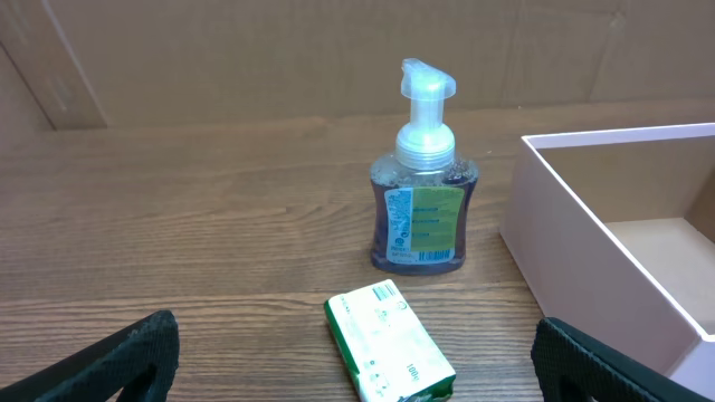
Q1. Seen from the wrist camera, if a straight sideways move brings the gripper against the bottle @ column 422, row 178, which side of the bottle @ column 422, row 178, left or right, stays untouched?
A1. right

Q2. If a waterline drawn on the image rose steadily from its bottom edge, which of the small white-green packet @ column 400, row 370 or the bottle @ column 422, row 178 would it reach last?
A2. the bottle

